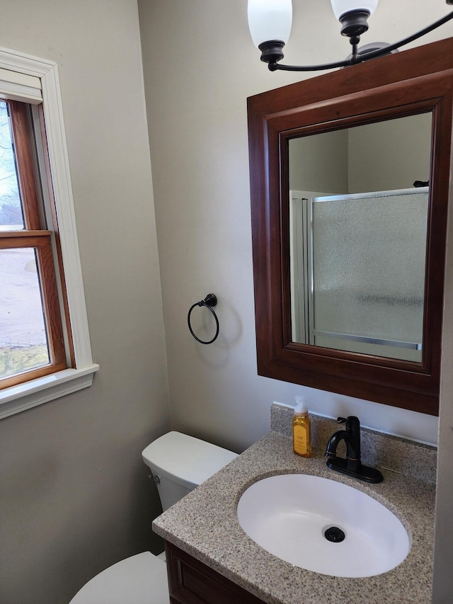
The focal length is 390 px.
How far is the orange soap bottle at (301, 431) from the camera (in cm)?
124.4
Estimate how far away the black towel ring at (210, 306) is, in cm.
151.9
